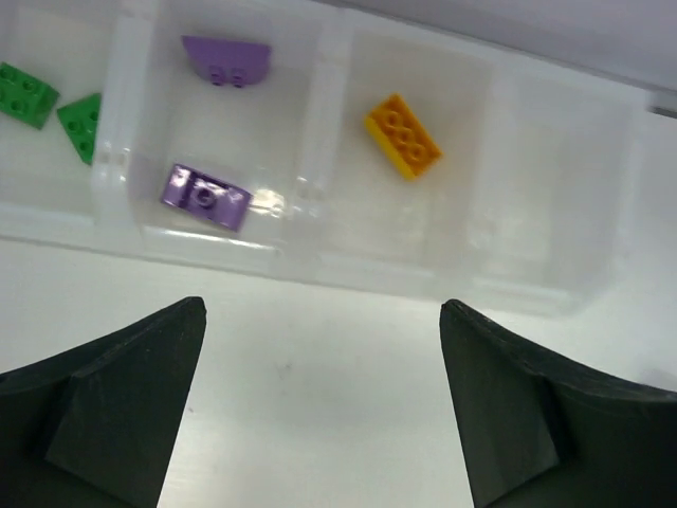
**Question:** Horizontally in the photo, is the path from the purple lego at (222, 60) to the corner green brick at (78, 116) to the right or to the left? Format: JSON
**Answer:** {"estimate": "left"}

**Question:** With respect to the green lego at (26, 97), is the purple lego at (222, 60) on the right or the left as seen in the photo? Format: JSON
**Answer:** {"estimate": "right"}

